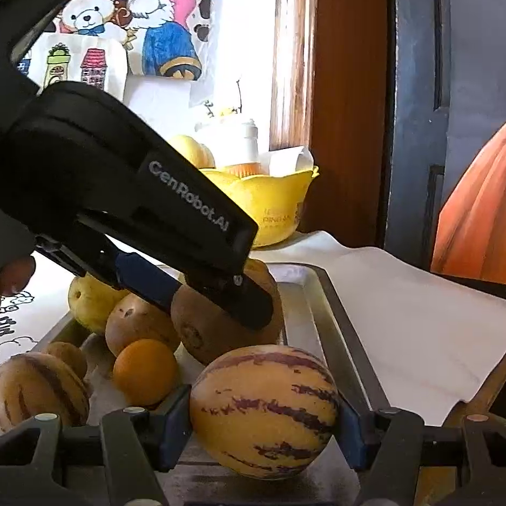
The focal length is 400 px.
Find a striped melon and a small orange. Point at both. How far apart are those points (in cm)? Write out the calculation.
Striped melon: at (264, 405), depth ≈ 10.5 cm
Small orange: at (144, 373), depth ≈ 19.3 cm
Difference in the image plane ≈ 6.0 cm
Depth difference = 19.3 − 10.5 = 8.8 cm
Straight-line distance = √(difference in the image plane² + depth difference²) = √(6.0² + 8.8²) = 10.7 cm
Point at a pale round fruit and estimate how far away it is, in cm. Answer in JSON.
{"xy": [94, 300], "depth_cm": 24.5}
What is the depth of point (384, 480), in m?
0.06
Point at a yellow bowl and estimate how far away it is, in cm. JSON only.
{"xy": [271, 200], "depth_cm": 44.6}
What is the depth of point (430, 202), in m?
0.69
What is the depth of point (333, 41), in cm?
52.1
